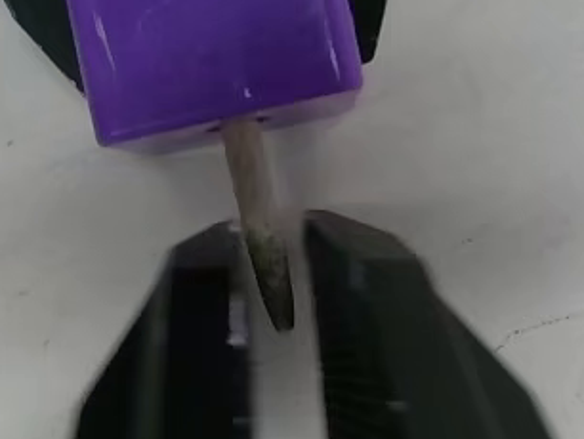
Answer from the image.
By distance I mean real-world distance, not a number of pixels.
The straight-line distance between point (327, 104) and point (266, 184) is 17 millimeters.
Straight-line distance, point (563, 123) to point (455, 241): 22 millimeters.
From where the picture was taken, point (563, 123) is about 107 millimeters away.
